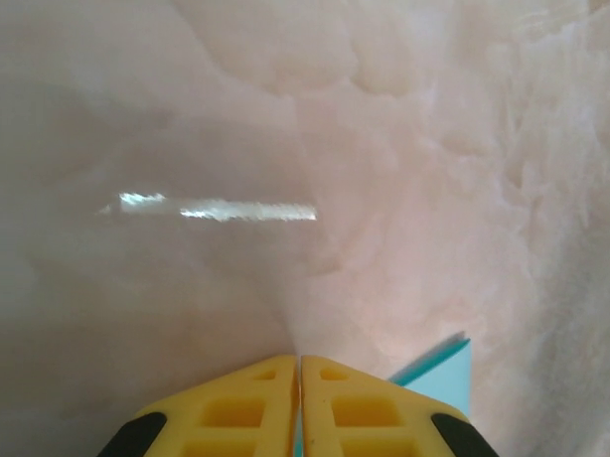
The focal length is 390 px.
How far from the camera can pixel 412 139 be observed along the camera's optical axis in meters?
0.10

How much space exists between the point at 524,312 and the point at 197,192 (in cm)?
14.7

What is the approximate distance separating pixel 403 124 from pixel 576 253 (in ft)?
0.44

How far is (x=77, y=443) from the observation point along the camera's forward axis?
0.07m

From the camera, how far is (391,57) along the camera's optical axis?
96 mm

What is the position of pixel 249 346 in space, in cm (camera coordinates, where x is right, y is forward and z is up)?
(-1.2, 8.5, -2.6)

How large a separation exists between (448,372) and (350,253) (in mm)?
66

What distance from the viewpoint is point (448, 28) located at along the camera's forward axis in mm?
106

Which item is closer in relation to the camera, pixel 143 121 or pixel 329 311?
pixel 143 121

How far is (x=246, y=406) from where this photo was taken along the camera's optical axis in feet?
0.23

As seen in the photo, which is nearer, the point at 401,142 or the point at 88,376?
the point at 88,376

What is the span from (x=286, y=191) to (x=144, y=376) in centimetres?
4.6

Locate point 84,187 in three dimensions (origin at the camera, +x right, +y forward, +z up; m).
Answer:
(-0.035, 0.061, 0.007)

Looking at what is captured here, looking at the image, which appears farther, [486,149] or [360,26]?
[486,149]

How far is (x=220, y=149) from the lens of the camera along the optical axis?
0.07m

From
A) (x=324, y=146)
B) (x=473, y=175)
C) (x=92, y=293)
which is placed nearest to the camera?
(x=92, y=293)

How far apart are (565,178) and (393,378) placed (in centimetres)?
11.4

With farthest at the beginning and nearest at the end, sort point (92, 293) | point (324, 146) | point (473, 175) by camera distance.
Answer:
1. point (473, 175)
2. point (324, 146)
3. point (92, 293)

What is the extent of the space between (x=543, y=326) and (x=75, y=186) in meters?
0.19

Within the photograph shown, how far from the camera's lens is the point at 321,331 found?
0.10 m

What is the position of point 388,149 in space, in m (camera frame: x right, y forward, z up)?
(0.021, 0.100, 0.020)

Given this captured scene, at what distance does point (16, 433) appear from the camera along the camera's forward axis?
0.06 meters

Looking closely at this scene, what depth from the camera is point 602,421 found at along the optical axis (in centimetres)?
25.0
